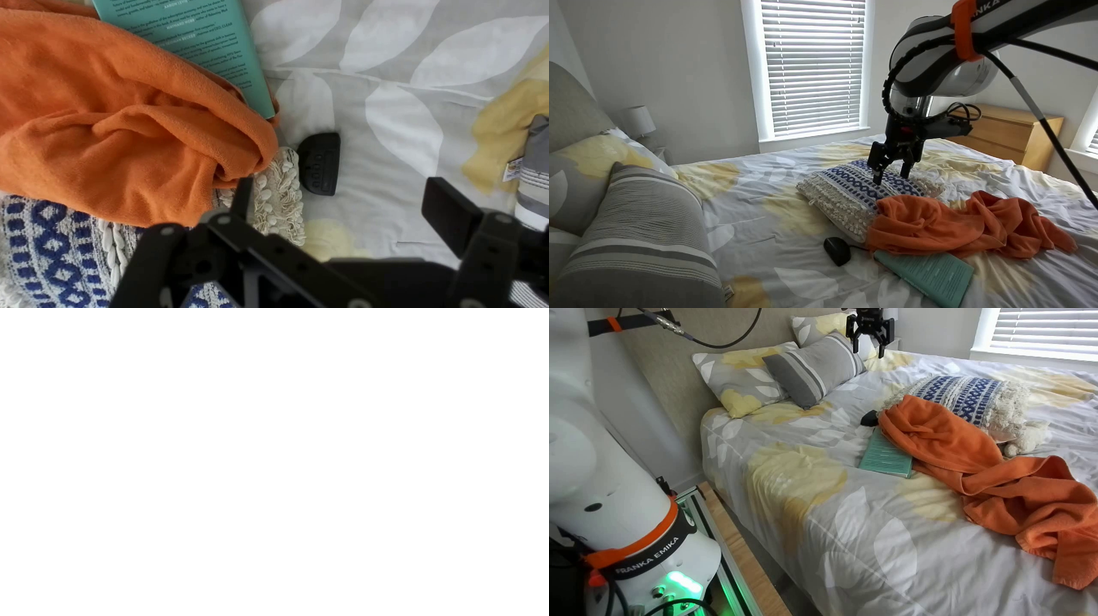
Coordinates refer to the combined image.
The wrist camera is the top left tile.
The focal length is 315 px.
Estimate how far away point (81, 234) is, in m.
0.384
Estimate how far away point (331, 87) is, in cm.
44.8
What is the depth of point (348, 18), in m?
0.410
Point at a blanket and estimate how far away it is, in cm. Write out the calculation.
Pixel: (128, 115)
Edge pixels: (98, 218), (147, 41)
Size in pixels = sqrt((147 - 98)^2 + (218 - 41)^2) = 184 px
Physical size: about 20.1 cm
Distance from the camera = focal length * physical size / size in pixels = 315 * 20.1 / 184 = 34.4 cm
